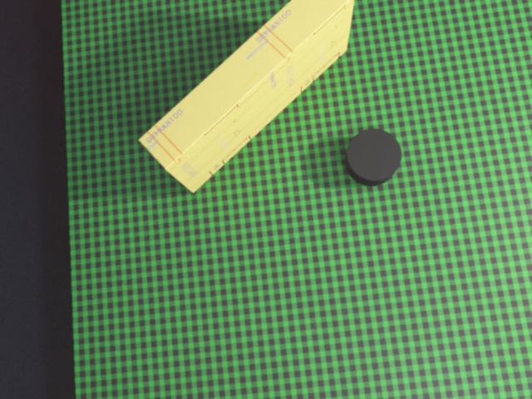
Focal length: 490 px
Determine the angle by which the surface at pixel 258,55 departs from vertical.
90 deg
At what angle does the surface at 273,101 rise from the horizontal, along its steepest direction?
90 deg
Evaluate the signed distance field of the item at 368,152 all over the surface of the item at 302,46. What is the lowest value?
3.1 inches
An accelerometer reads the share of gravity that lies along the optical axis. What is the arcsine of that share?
78 deg
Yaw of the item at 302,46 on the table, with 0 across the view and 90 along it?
43 deg
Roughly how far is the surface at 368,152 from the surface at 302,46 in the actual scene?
4.8 inches
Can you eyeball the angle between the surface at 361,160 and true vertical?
90 deg
